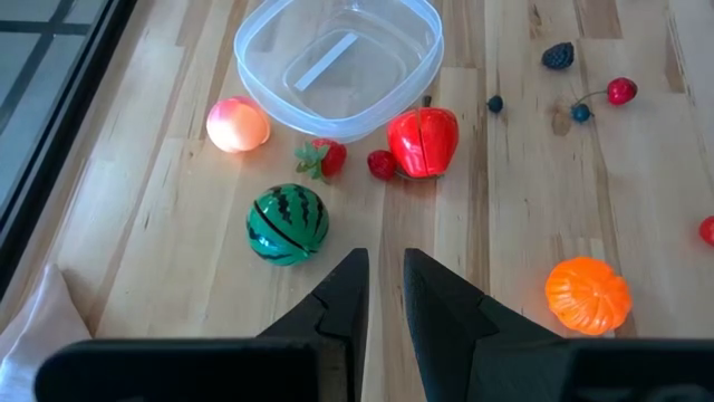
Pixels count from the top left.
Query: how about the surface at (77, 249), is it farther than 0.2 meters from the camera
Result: Yes.
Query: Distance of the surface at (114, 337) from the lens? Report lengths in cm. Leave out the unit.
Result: 28.6
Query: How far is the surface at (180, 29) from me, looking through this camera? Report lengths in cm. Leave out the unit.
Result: 40.8
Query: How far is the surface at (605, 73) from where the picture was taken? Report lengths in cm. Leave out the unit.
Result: 34.0
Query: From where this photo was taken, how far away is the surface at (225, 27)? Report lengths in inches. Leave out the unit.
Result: 15.9
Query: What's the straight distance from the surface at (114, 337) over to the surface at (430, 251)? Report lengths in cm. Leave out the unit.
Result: 26.2
